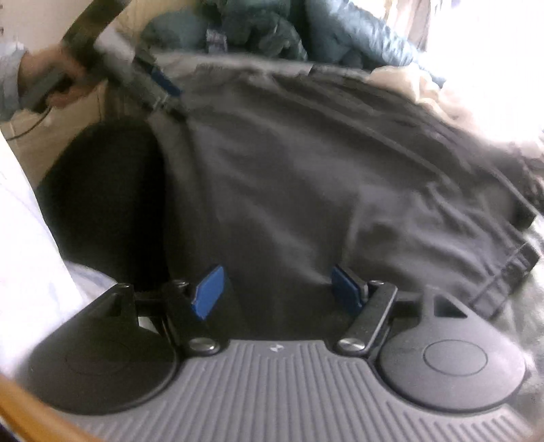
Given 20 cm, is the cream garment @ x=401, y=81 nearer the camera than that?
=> No.
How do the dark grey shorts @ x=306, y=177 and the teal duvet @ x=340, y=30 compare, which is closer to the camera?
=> The dark grey shorts.
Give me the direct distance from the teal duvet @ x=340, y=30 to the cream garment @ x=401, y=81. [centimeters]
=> Approx. 37.8 cm.
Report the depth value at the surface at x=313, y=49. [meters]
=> Approx. 0.732 m.
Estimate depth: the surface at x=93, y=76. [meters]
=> Approx. 0.163 m.
